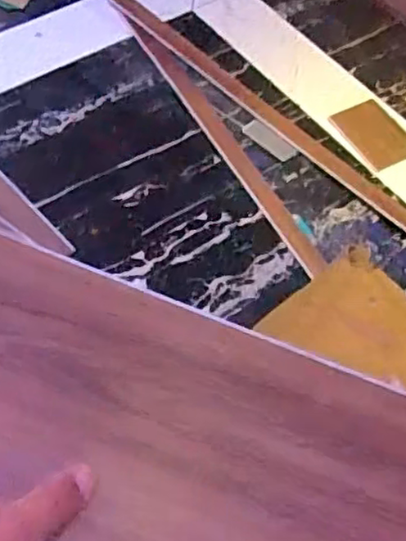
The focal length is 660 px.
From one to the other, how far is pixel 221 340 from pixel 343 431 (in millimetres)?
99

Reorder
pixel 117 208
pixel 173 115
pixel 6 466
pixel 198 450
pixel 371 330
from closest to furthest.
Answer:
1. pixel 6 466
2. pixel 198 450
3. pixel 371 330
4. pixel 117 208
5. pixel 173 115

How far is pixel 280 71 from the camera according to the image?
99.9cm

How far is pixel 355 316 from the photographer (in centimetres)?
52.2

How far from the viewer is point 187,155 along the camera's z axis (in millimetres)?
910

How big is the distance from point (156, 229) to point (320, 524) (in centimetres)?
49.6

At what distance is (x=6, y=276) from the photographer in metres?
0.455

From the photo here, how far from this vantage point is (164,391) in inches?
17.19

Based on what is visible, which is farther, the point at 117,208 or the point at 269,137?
the point at 269,137

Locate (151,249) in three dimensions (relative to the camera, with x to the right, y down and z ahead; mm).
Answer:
(-65, -27, 827)

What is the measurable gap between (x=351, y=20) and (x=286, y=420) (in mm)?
848

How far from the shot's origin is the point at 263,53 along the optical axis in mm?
1018

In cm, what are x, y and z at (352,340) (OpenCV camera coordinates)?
(11.1, 5.2, 50.6)

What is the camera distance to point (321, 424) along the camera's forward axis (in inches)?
17.64

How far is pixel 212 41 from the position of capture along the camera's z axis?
1033 millimetres

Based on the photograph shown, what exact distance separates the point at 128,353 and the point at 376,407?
0.570 feet

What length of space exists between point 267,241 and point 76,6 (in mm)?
514

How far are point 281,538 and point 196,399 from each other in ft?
0.316

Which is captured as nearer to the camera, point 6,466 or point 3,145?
point 6,466

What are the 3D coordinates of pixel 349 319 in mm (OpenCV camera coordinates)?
(112, 37, 522)

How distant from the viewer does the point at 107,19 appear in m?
1.021

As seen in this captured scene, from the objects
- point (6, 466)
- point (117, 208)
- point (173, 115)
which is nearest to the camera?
point (6, 466)

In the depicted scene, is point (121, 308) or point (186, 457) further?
point (121, 308)
